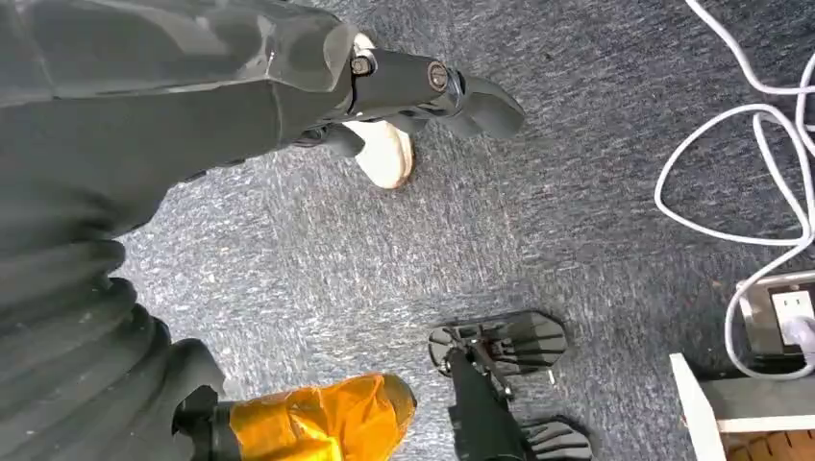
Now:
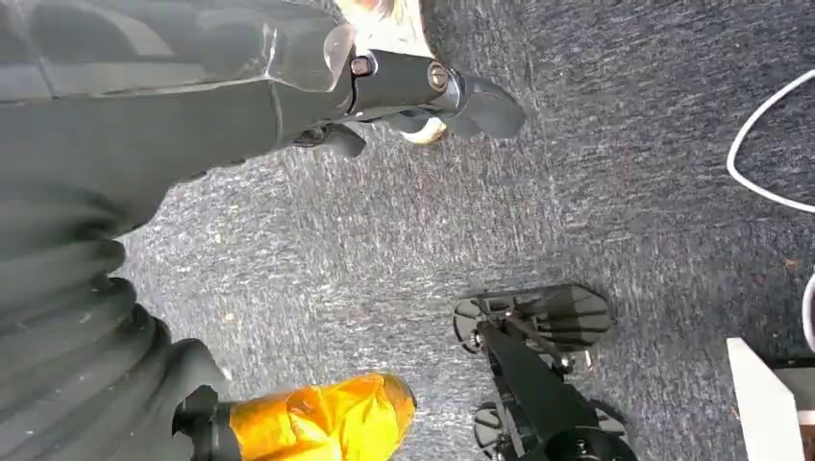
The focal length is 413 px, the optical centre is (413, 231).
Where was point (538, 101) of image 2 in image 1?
[489, 146]
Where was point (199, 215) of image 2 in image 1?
[193, 257]
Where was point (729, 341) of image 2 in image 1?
[672, 356]
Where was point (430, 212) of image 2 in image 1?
[401, 249]
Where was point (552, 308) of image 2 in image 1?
[514, 333]
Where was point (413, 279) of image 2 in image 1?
[391, 310]
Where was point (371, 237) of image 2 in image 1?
[351, 273]
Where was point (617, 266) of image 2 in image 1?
[570, 292]
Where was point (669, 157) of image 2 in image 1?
[606, 194]
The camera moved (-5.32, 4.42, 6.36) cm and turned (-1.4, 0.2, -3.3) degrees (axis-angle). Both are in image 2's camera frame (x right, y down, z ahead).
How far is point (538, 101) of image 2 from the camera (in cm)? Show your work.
Match in image 1: (489, 146)
Lens distortion: small
Corrected for the turn = (489, 146) rotated by (1.4, -0.2, 3.3) degrees = (493, 140)
Parallax in x = 493 - 538 = -45 px
Pixels from centre = 493 - 413 = 80 px
Depth = (focal length * move right - pixels from centre * move ahead) / parallax = (413 * (-5.32) - 80 * 6.36) / (-45) = (-2197.16 - 508.8) / (-45) = -2705.96 / (-45) = 60.1 cm
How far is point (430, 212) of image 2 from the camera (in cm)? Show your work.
Match in image 1: (401, 249)
Lens distortion: small
Corrected for the turn = (401, 249) rotated by (1.4, -0.2, 3.3) degrees = (399, 238)
Parallax in x = 399 - 430 = -31 px
Pixels from centre = 399 - 413 = -14 px
Depth = (focal length * move right - pixels from centre * move ahead) / parallax = (413 * (-5.32) - (-14) * 6.36) / (-31) = (-2197.16 - (-89.04)) / (-31) = -2108.12 / (-31) = 68.0 cm
